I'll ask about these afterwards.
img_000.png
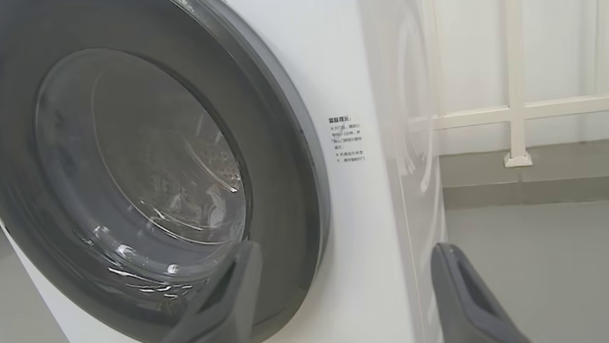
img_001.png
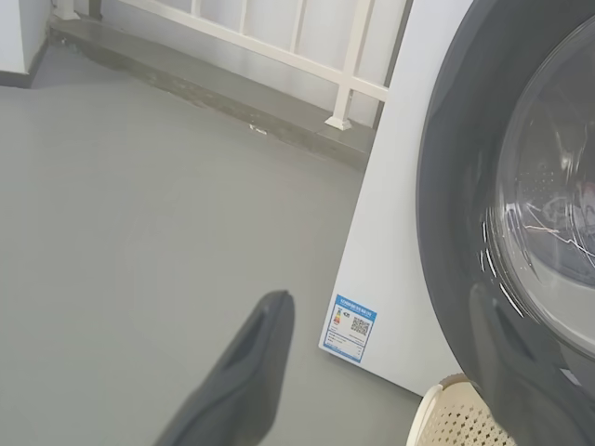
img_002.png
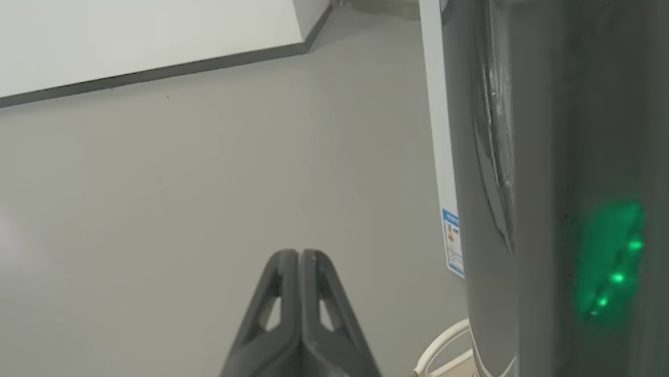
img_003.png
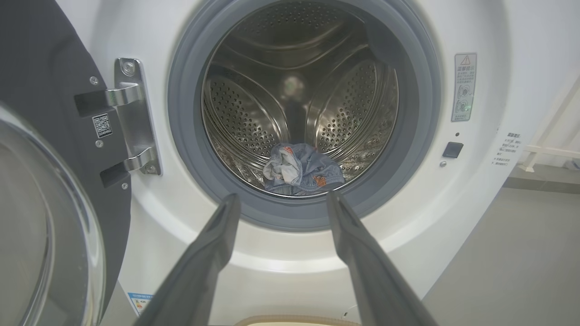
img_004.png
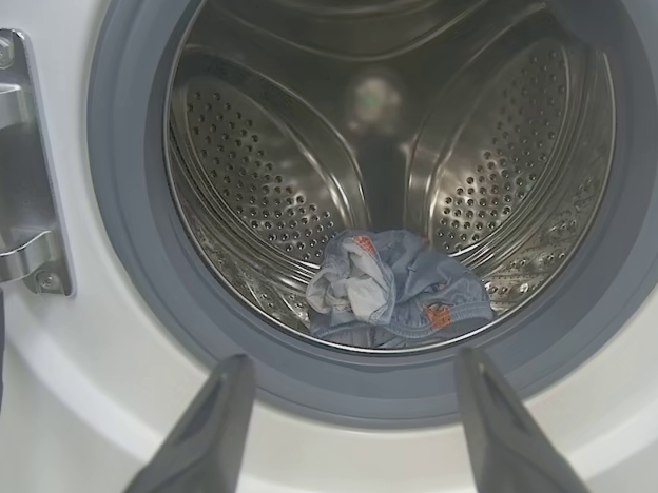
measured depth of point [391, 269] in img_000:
45.6 cm.
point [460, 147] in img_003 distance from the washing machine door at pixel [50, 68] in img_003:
42.9 cm.
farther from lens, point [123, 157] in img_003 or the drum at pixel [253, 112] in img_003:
The drum at pixel [253, 112] in img_003.
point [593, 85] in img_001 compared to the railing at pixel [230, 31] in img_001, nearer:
Point [593, 85] in img_001.
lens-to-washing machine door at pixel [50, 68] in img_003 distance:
14.8 cm.
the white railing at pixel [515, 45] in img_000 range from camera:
117.4 cm.
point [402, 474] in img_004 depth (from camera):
36.1 cm.
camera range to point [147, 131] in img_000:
58.0 cm.
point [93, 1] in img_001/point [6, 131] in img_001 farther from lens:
Point [93, 1] in img_001.
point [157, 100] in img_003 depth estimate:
24.5 cm.
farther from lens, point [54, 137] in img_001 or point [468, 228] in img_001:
Point [54, 137] in img_001.
